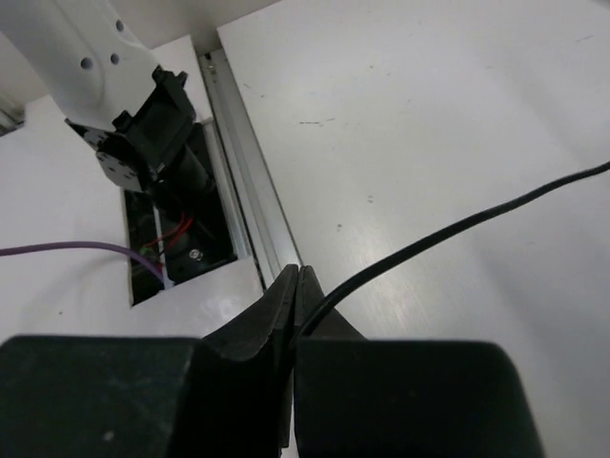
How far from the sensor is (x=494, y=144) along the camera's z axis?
0.36 metres

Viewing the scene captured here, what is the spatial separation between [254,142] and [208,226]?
0.388 feet

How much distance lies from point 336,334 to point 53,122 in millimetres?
613

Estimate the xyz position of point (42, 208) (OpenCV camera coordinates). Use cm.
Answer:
(-33.1, -2.2, 45.2)

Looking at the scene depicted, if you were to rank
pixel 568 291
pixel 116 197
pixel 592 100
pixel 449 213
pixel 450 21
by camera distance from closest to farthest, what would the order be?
1. pixel 568 291
2. pixel 449 213
3. pixel 592 100
4. pixel 116 197
5. pixel 450 21

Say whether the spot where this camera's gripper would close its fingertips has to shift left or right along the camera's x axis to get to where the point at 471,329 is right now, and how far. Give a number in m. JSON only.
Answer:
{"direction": "right", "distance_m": 0.128}

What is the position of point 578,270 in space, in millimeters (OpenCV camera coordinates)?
(209, 35, 293)

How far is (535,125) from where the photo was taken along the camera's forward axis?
0.36m

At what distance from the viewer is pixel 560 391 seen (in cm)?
25.8

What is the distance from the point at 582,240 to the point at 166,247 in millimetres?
378

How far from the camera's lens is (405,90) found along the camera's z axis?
423 mm

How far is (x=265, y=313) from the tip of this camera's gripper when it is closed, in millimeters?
56

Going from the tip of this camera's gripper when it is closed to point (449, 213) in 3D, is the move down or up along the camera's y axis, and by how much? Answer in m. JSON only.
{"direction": "up", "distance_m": 0.031}

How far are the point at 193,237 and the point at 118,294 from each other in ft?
0.30

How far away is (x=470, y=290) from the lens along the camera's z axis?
30.3 cm

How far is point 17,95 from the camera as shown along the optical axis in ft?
1.81

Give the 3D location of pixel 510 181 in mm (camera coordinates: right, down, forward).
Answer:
(181, -41, 341)

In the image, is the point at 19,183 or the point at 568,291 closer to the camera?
the point at 568,291

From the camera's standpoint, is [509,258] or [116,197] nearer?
[509,258]

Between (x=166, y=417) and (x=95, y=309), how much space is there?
39.9 cm

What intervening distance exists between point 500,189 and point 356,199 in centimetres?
13.2

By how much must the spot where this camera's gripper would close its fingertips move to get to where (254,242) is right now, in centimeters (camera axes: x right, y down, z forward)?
(-5.2, -0.3, 22.1)

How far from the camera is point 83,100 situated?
9.67 inches

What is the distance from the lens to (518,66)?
0.41 metres

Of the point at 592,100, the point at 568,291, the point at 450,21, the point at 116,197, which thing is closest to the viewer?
the point at 568,291

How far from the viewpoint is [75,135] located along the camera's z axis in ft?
1.66

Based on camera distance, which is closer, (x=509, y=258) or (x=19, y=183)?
(x=509, y=258)
